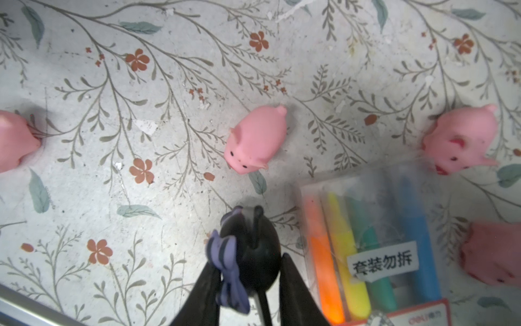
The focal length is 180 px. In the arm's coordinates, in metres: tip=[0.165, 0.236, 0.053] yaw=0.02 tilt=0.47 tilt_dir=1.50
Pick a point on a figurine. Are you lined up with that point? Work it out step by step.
Figurine: at (255, 240)
Going straight down, the gripper lands at: (249, 263)
Offset right in the image ≈ 0.003 m
Offset up in the image ≈ 0.016 m
Image right, in the arm's axes = (cos(yaw), sin(yaw)) = (cos(0.02), sin(0.02)) = (1.000, 0.020)
Image up, in the arm's axes = (-sin(yaw), cos(yaw)) = (-0.020, 1.000)
Move = offset right × image right + offset up × image up = 0.003 × (1.000, 0.020) + 0.016 × (-0.020, 1.000) = (0.003, 0.016) m
Goal = tip + move = (0.165, 0.236) + (0.003, 0.016) = (0.168, 0.252) m
Length of the move = √(0.003² + 0.016²) = 0.016 m
Lined up (within 0.02 m)? 0.016 < 0.02, so yes
